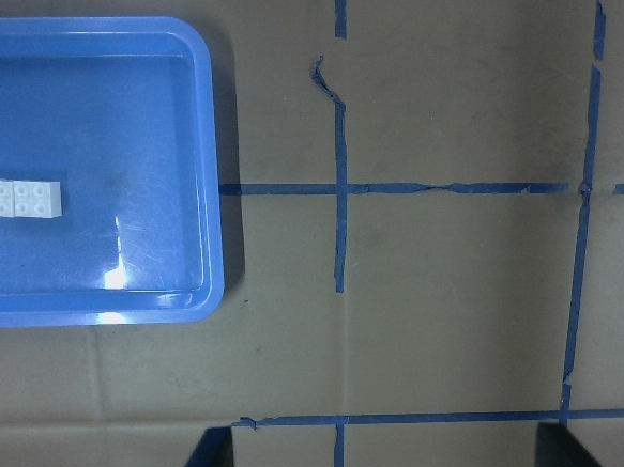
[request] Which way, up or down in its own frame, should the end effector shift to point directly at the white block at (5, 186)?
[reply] up
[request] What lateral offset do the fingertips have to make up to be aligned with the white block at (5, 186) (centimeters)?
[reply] left by 31.4 centimeters
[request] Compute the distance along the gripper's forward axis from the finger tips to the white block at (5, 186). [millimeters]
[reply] 289 millimeters
